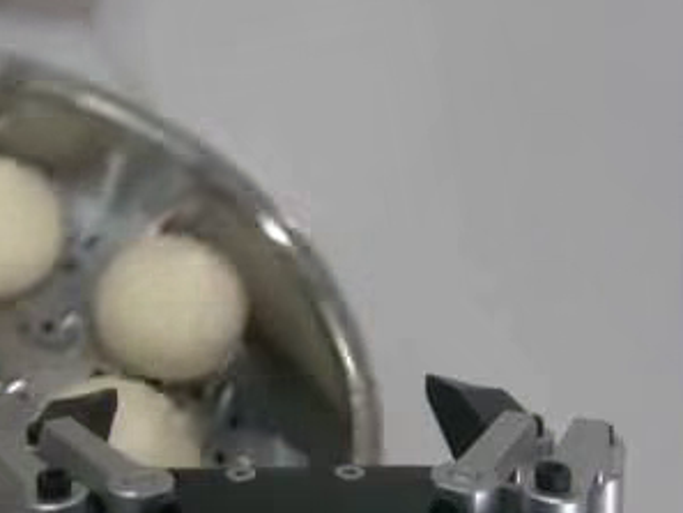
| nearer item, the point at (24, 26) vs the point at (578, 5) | point at (578, 5) |
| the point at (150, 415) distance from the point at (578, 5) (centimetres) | 39.6 |
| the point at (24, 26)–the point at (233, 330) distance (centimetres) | 60.9 |
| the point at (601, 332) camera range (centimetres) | 52.4 |
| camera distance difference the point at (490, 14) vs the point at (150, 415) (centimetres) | 25.2 |
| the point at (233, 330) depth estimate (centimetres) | 37.6 |
